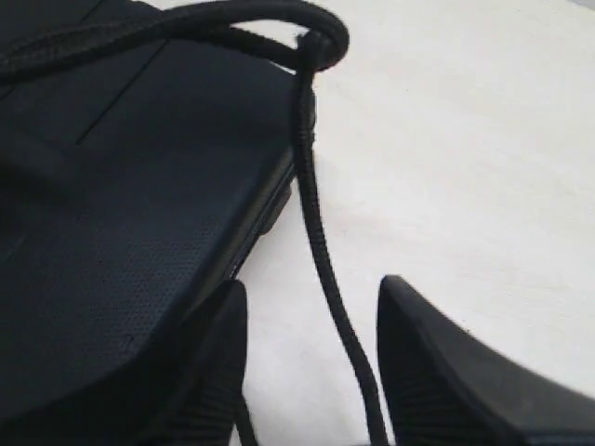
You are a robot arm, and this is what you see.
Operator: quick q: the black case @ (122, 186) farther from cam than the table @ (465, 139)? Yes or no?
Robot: No
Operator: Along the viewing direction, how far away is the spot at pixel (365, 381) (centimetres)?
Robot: 22 centimetres
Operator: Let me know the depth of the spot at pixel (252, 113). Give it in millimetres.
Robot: 197 millimetres
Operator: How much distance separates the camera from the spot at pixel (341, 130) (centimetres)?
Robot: 28 centimetres
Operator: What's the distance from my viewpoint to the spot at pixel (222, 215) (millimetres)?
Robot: 178 millimetres
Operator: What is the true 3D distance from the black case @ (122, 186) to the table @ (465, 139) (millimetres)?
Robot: 204 millimetres
